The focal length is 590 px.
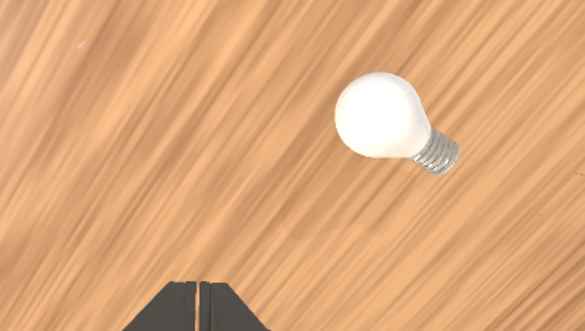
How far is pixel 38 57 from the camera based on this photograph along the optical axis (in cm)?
19.6

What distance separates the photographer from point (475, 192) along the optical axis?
0.242 meters

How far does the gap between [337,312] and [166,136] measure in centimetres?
10.8

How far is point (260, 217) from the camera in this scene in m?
0.232

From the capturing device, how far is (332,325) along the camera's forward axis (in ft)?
0.846

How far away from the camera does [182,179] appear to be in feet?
0.726

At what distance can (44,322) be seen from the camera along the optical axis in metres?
0.237

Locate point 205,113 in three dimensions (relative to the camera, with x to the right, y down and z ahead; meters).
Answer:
(-0.032, -0.019, 0.213)

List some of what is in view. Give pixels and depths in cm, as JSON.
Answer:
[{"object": "bulb", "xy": [392, 123], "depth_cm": 19.4}]

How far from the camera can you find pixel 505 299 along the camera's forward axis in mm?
265

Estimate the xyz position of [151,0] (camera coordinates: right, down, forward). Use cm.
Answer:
(-4.8, -5.6, 19.5)

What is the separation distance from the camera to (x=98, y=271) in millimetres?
231
